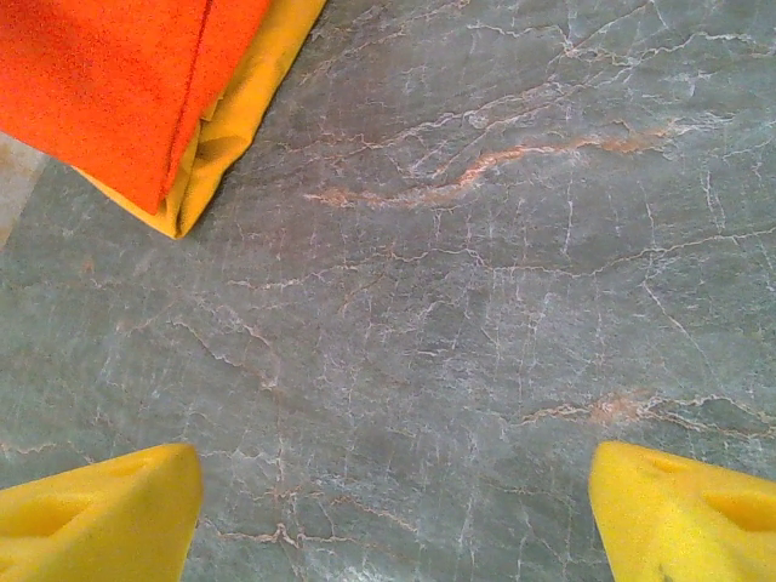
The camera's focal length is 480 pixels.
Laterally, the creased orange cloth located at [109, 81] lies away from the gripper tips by 15.0 cm to the left.
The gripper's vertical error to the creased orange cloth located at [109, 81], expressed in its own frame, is 6.2 cm up.
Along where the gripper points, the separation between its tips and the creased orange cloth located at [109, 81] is 20.1 cm.
